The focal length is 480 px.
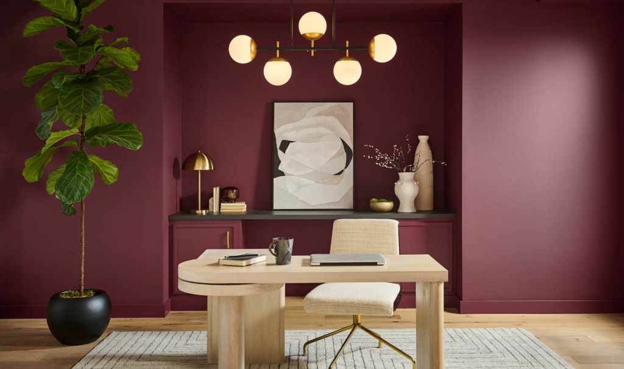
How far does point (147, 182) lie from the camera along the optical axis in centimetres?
398

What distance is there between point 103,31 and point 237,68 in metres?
1.56

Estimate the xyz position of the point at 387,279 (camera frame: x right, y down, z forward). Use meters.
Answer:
(0.36, 0.45, 2.27)

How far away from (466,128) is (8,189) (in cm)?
382

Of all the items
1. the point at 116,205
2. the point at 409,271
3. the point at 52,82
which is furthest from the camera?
the point at 116,205

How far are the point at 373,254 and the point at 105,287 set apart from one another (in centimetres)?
254

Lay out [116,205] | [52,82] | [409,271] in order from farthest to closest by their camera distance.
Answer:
1. [116,205]
2. [52,82]
3. [409,271]

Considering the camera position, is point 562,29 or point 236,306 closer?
point 236,306

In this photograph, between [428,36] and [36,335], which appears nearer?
[36,335]

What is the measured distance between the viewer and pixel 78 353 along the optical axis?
3.17 meters

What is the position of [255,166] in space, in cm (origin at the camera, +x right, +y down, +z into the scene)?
(-55, -17, 465)

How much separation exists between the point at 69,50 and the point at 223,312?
6.82ft

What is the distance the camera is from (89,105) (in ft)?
10.2

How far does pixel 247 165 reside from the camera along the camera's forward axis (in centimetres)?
464

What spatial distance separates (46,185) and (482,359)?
3.54 metres

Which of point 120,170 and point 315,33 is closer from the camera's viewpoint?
point 315,33

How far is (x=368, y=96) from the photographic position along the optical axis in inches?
183

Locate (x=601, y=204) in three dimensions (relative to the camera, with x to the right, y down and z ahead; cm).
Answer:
(244, 16, 404)

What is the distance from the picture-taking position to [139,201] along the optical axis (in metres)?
3.97

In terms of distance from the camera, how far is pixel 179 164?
455 cm

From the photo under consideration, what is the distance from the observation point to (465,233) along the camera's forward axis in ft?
13.2

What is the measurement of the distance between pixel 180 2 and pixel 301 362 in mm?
3010

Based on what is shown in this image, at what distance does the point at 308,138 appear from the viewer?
460 cm
